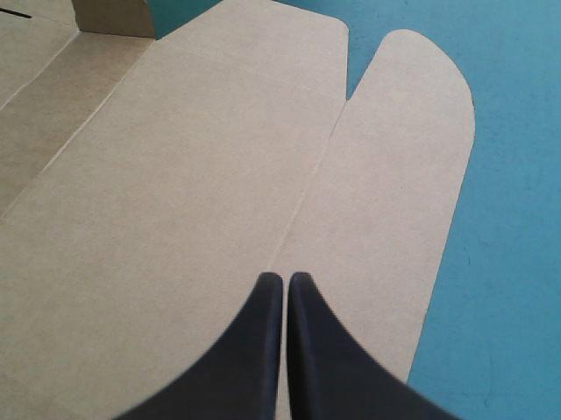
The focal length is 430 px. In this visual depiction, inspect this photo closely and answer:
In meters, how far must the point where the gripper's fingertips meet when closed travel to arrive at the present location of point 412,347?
0.162

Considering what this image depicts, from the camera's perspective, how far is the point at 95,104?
370mm

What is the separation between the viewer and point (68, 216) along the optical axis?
0.311 metres

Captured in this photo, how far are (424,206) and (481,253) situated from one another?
0.046 metres

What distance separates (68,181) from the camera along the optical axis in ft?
1.077

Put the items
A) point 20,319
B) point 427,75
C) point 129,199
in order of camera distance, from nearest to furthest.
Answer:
point 20,319 → point 129,199 → point 427,75

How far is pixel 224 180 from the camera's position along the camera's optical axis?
0.320 metres

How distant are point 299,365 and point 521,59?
1.243 ft

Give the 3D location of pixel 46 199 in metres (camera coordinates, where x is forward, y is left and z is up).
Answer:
(0.320, 0.171, -0.008)

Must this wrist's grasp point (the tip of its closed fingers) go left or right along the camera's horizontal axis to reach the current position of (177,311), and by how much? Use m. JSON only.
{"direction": "left", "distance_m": 0.064}

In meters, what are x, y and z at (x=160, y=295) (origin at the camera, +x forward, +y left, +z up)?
(0.276, 0.075, -0.067)

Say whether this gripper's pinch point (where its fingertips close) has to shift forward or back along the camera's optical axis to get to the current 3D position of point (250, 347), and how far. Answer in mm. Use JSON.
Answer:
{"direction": "back", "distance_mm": 42}

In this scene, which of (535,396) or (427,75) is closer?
(535,396)

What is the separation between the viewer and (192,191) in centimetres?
31.7

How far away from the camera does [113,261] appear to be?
0.954 ft

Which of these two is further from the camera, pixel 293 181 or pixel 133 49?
pixel 133 49

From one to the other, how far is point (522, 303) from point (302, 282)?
0.693 ft

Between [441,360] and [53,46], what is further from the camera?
[53,46]

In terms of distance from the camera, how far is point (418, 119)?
342 millimetres

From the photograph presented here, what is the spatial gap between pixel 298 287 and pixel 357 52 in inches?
12.66

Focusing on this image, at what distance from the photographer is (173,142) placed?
1.124ft

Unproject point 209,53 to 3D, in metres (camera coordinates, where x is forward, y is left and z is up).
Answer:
(0.396, 0.064, 0.124)

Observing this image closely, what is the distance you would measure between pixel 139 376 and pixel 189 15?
329mm

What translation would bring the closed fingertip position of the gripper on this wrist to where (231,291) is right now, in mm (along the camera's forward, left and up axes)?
(152, 31, -33)

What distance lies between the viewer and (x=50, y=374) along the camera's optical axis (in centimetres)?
25.4

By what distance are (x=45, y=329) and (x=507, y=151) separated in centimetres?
33.5

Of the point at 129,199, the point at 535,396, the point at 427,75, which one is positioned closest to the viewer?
the point at 535,396
